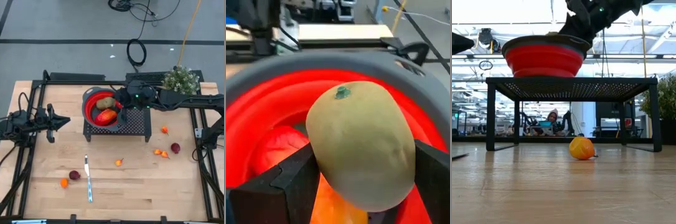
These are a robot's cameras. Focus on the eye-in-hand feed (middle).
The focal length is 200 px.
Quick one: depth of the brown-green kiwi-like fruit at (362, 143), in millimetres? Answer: 74 mm
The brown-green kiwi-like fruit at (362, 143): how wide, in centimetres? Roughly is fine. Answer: 4 cm
